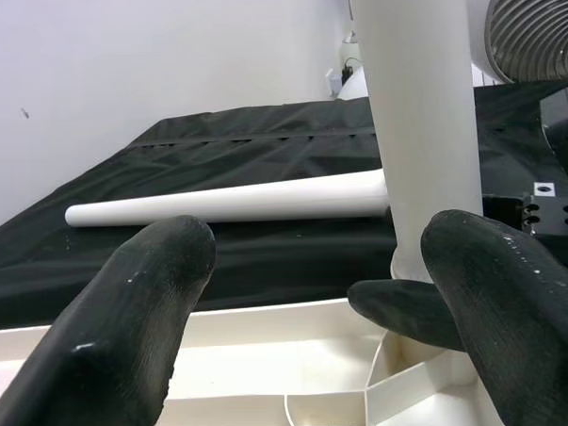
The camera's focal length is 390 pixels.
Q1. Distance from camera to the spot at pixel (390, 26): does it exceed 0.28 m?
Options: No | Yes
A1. No

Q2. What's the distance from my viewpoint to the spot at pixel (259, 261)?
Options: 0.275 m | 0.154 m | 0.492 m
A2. 0.275 m

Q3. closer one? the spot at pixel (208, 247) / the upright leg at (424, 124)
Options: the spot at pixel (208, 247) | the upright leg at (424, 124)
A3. the spot at pixel (208, 247)

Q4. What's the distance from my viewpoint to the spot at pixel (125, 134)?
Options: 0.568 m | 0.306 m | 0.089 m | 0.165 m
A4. 0.568 m

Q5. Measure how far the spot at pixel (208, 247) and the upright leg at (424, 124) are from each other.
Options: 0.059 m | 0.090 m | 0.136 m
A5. 0.090 m

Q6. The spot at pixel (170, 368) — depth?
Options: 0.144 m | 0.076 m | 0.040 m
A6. 0.076 m

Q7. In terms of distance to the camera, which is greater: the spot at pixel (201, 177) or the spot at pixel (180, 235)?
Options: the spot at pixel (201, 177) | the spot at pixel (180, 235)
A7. the spot at pixel (201, 177)

